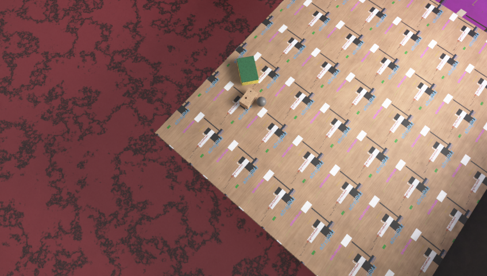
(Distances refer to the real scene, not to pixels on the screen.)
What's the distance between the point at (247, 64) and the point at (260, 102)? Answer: Roughly 17.1 cm.
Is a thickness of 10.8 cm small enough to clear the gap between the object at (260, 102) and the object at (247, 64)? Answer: No.
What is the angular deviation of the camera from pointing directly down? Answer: Roughly 15 degrees.
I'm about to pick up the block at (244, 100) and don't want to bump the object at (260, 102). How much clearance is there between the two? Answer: Roughly 1.0 cm.
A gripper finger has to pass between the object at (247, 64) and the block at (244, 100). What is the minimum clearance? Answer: Roughly 2.6 cm.
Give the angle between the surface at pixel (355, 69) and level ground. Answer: Roughly 0 degrees.
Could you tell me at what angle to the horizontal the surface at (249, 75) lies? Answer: Roughly 0 degrees.
